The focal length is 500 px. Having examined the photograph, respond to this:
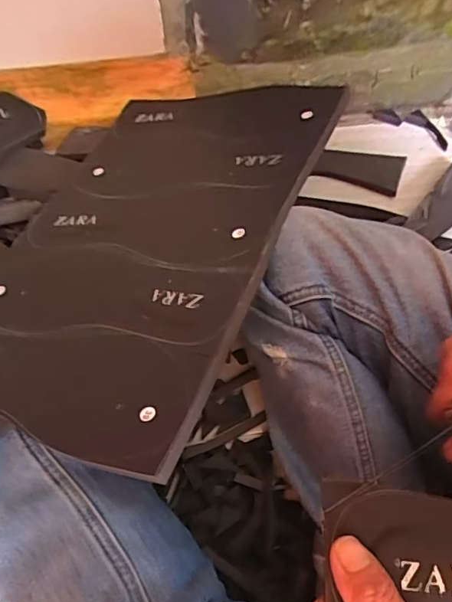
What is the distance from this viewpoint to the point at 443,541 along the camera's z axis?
208 millimetres

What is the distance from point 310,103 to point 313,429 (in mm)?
320

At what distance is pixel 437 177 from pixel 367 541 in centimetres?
53.5

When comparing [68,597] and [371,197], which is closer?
[68,597]

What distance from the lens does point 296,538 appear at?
382mm

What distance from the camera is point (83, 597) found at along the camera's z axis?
257mm

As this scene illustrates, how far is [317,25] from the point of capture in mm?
660

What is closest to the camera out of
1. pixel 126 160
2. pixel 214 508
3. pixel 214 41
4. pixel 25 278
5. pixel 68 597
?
pixel 68 597

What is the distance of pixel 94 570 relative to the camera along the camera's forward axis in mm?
266

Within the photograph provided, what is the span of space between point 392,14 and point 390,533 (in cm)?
62.9

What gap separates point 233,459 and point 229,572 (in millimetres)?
102

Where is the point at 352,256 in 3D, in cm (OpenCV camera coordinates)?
(9.9, -2.9, 39.9)

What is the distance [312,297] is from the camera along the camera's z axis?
0.389m

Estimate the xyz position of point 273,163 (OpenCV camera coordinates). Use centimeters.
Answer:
(4.4, -11.2, 47.9)

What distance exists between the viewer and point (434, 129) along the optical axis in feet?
2.214

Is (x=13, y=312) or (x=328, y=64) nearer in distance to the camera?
(x=13, y=312)

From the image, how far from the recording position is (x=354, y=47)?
683mm

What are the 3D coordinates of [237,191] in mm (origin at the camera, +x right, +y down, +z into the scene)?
(13, -88, 471)

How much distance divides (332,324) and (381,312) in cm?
3.8

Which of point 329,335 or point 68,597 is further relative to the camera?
point 329,335

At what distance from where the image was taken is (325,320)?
15.61 inches

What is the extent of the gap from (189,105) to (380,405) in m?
0.391

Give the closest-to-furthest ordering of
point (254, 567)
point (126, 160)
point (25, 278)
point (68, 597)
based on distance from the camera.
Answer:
1. point (68, 597)
2. point (254, 567)
3. point (25, 278)
4. point (126, 160)
